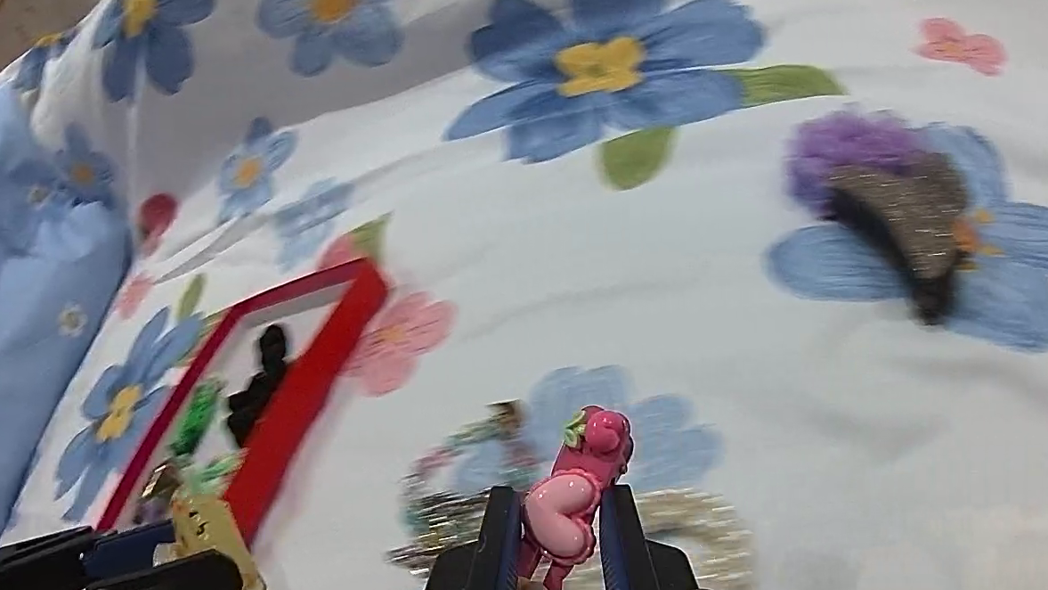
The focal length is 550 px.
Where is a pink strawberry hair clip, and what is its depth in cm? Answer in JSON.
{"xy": [560, 506], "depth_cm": 12.3}
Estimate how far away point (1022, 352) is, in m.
0.153
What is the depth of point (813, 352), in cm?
19.7
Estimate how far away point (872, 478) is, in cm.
15.9
